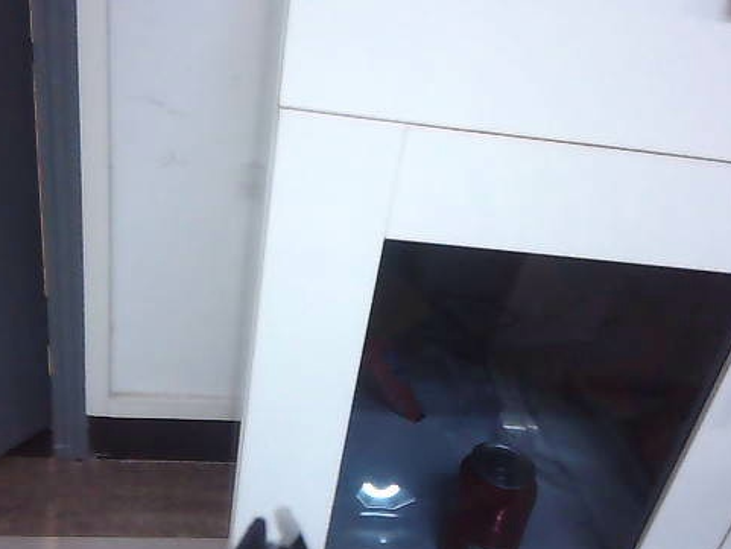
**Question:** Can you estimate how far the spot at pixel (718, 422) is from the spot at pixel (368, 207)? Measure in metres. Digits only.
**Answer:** 0.312

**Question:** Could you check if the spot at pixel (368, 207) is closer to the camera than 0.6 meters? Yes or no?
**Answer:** yes

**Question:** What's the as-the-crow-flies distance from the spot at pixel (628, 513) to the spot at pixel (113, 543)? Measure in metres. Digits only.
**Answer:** 0.894

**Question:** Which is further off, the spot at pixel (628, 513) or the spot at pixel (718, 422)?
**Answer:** spot at pixel (628, 513)

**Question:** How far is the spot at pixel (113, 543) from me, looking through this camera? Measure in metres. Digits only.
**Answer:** 1.160

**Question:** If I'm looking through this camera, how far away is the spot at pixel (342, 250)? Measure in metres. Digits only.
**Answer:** 0.406

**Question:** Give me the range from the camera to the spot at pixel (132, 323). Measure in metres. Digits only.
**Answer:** 1.194

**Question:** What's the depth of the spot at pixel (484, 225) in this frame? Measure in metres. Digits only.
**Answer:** 0.412

